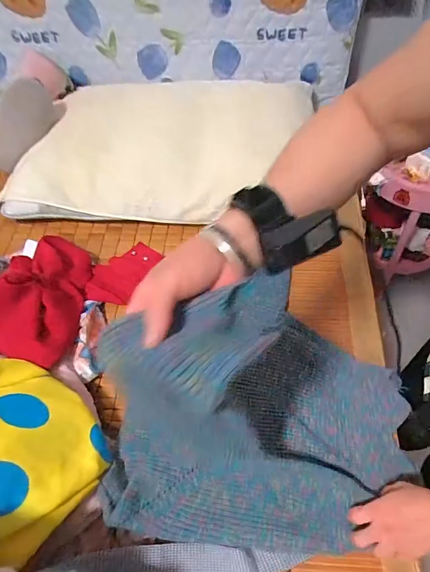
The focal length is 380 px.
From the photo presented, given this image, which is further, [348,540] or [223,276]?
[348,540]

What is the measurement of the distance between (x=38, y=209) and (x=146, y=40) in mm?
471

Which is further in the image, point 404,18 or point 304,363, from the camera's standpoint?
point 404,18

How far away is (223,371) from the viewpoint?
0.263m

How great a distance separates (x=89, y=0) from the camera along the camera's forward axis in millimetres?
871

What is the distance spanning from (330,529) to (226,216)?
429 millimetres

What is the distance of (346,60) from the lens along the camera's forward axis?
3.165ft

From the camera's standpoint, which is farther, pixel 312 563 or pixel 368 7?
pixel 368 7

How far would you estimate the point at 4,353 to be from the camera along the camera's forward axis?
601mm

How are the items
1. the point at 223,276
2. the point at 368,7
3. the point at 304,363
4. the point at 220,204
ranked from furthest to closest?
the point at 368,7 → the point at 220,204 → the point at 304,363 → the point at 223,276

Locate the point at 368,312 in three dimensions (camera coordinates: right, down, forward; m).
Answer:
(0.353, 0.061, 0.854)

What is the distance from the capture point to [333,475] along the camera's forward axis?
1.648 ft

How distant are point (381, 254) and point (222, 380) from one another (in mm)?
1005

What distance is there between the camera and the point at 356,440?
0.547 m

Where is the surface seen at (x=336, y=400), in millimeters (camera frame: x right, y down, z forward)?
(193, 183, 582)

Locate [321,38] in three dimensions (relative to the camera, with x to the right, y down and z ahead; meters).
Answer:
(0.247, -0.571, 0.911)

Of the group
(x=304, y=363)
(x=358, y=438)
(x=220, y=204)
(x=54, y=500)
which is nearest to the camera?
(x=54, y=500)

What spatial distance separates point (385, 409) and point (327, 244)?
0.383m

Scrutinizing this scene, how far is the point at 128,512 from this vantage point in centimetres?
49.3

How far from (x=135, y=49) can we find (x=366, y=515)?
105.0 cm

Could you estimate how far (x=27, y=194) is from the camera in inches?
31.91

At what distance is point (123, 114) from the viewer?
81.2 cm

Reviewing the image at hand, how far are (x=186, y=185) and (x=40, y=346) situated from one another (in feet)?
1.377
